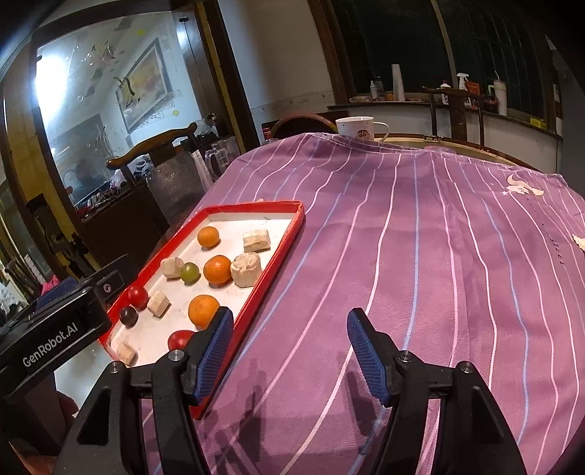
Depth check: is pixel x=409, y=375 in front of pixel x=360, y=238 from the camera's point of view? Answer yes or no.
Yes
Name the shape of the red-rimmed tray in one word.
Rectangular
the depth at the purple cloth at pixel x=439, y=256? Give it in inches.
It's about 8.5 in away.
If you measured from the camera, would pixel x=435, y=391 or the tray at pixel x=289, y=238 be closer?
I'd say pixel x=435, y=391.
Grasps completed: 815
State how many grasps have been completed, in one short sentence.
815 grasps have been completed.
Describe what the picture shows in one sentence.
A robot gripper with dark fingers is held over a table covered with a striped purple cloth, where a red-rimmed tray holds small round and blocky objects, with a mug, chairs and a counter further back.
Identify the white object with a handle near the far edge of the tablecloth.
A mug
